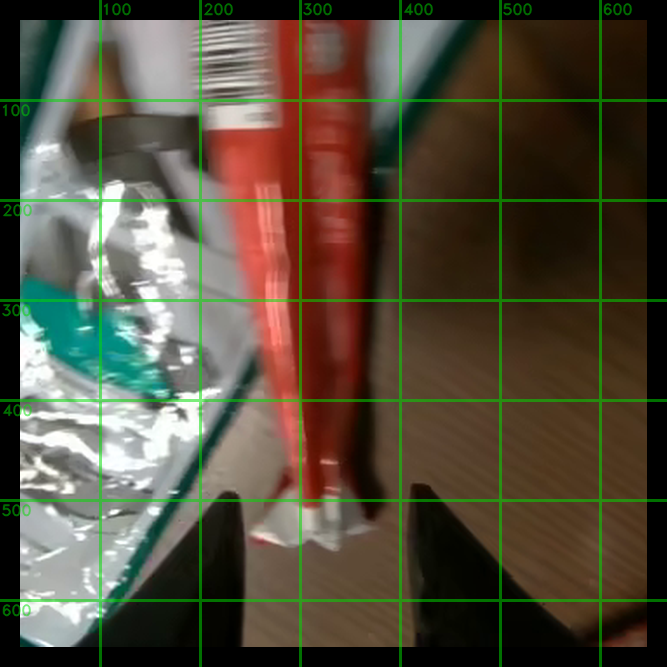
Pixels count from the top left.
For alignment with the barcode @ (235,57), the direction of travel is left.
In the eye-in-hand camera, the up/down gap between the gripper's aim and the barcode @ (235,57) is 3 inches up.
